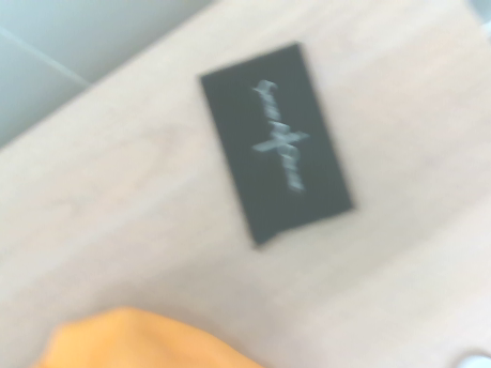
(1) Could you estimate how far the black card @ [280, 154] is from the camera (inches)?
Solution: 14.0 inches
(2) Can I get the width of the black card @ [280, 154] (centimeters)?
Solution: 5.7 centimeters
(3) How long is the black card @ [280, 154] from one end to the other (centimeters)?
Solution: 9.6 centimeters
